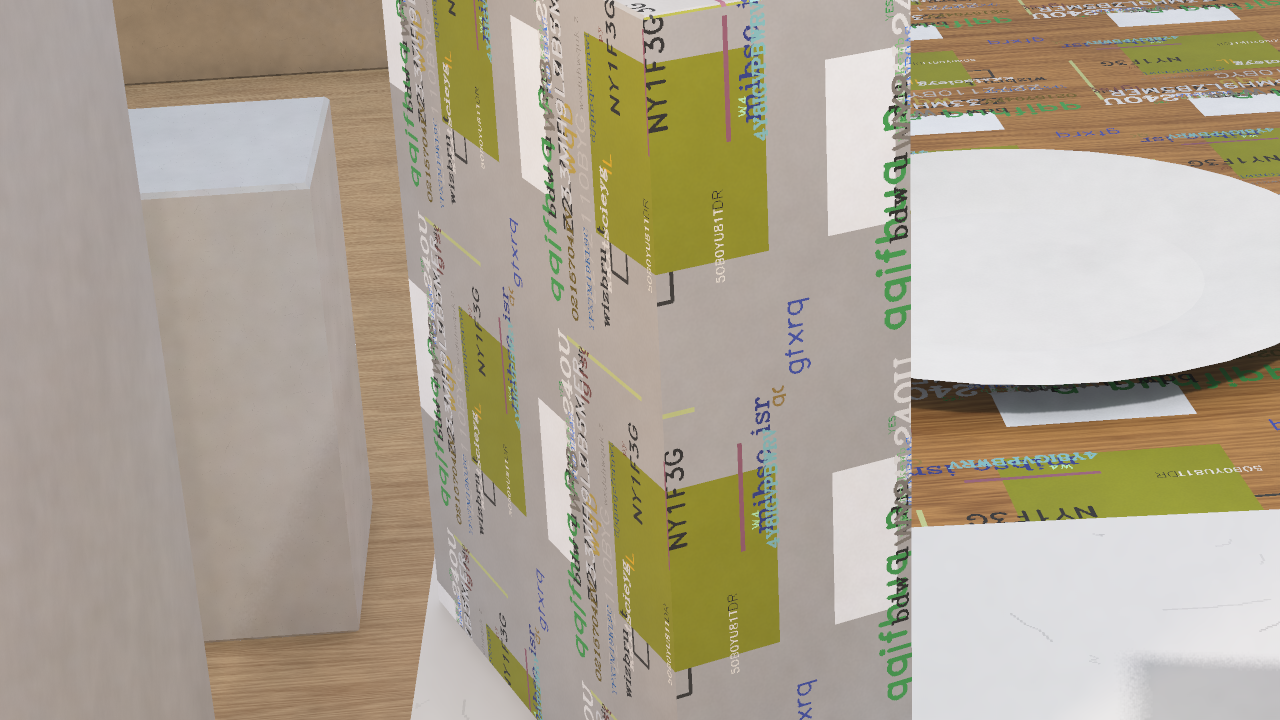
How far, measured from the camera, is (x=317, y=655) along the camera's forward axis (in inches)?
75.24

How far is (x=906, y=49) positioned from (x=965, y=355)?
354 millimetres

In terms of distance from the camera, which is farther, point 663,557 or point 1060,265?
point 1060,265

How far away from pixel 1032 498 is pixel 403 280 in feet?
6.468

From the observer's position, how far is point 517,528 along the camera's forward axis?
0.633 meters

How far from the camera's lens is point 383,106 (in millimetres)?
3339

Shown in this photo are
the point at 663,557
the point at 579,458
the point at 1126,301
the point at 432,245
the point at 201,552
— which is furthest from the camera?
the point at 201,552

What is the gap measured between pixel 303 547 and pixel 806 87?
1.450 metres

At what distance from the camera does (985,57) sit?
1248mm

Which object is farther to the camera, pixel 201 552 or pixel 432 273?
pixel 201 552

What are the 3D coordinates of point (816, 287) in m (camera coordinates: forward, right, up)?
(0.526, 0.040, 0.017)

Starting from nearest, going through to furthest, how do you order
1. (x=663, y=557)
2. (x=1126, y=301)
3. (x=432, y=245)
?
(x=663, y=557), (x=432, y=245), (x=1126, y=301)

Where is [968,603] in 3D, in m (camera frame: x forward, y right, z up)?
(0.704, 0.100, -0.074)

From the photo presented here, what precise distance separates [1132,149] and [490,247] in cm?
56.7

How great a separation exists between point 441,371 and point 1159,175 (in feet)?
1.520

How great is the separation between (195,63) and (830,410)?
3.076 m

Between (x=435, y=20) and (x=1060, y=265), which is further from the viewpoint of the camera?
(x=1060, y=265)

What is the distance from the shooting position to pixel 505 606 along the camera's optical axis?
2.160ft

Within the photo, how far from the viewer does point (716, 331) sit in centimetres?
51.8

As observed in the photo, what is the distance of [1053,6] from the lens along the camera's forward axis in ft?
4.387

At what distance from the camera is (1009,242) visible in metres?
0.978

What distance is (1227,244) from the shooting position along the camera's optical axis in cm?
95.1

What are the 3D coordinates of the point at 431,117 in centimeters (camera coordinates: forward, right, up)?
(62.6, -5.7, 6.6)
